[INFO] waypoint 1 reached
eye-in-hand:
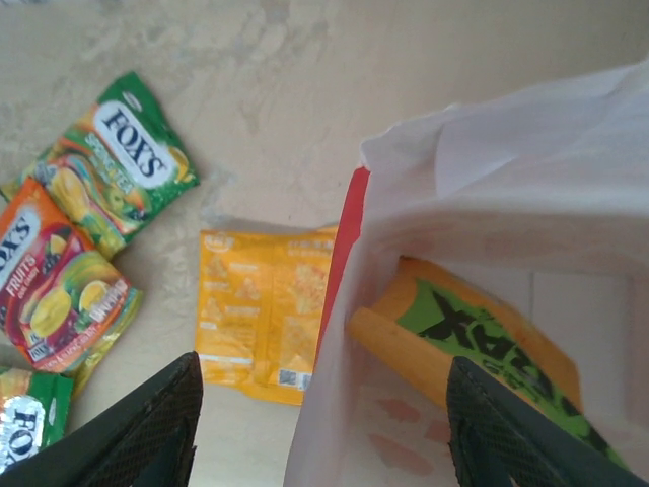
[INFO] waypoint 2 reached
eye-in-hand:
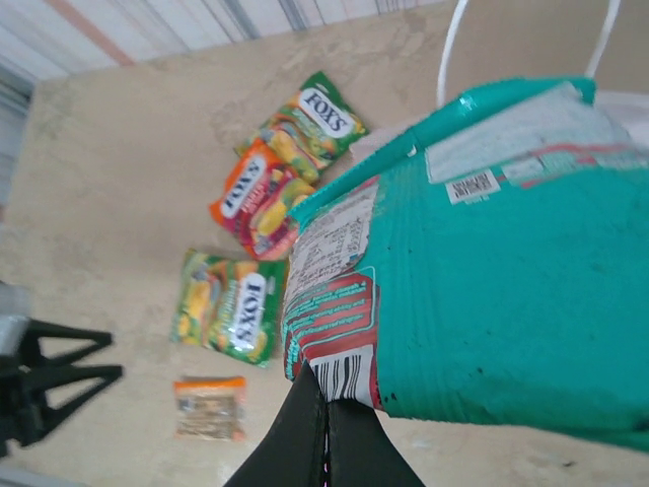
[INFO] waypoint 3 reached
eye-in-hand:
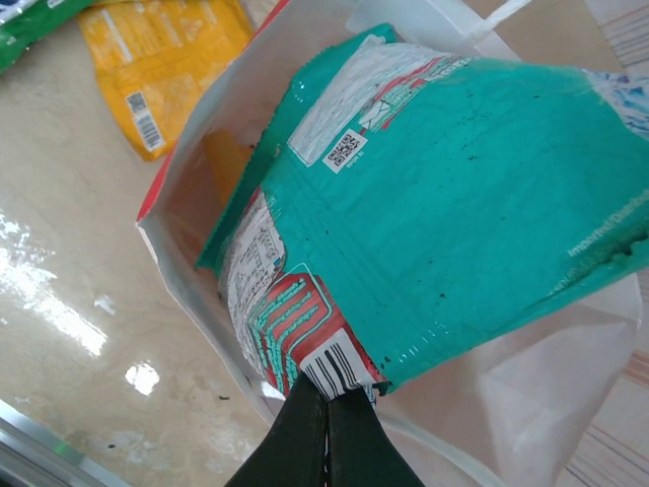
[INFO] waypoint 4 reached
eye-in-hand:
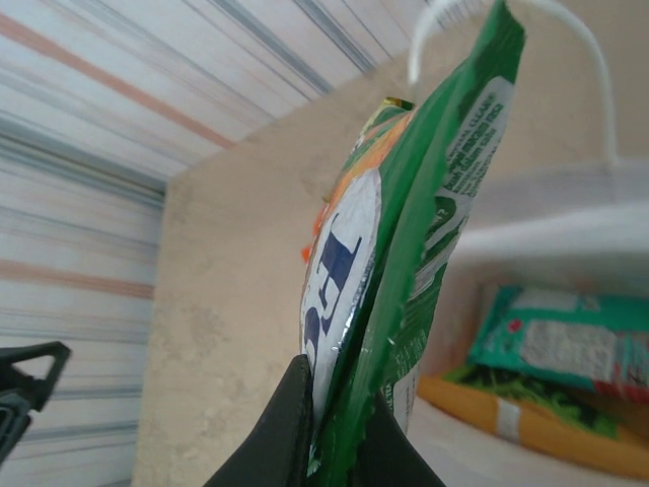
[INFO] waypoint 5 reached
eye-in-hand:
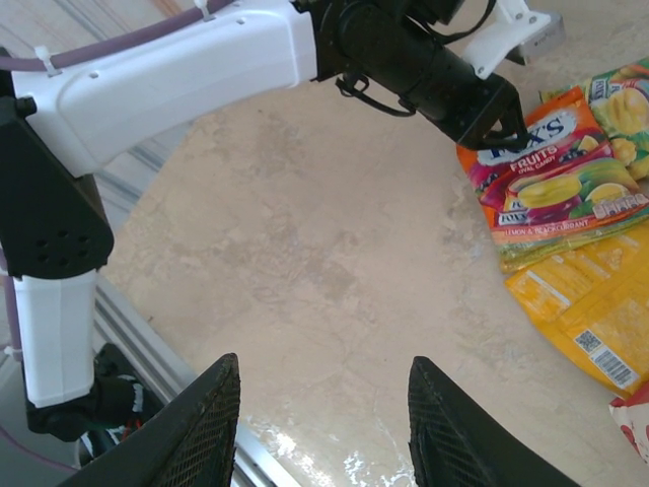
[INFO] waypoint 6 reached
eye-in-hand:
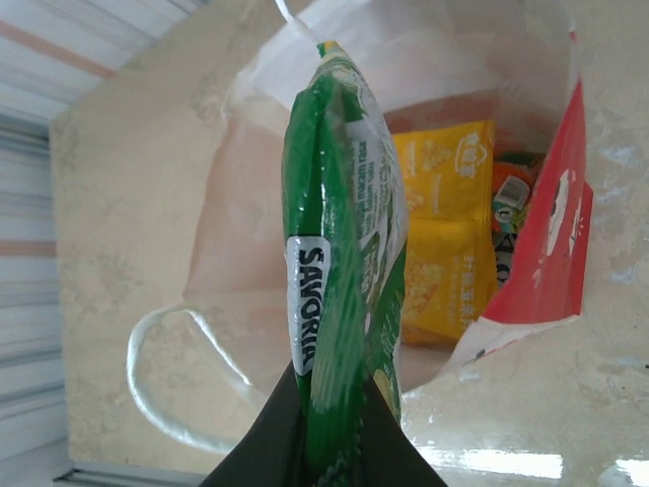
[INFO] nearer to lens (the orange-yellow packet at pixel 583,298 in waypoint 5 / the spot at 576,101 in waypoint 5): The orange-yellow packet at pixel 583,298 in waypoint 5.
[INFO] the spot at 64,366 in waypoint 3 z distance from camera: 36.3 centimeters.
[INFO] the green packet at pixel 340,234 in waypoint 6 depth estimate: 7.3 centimeters.
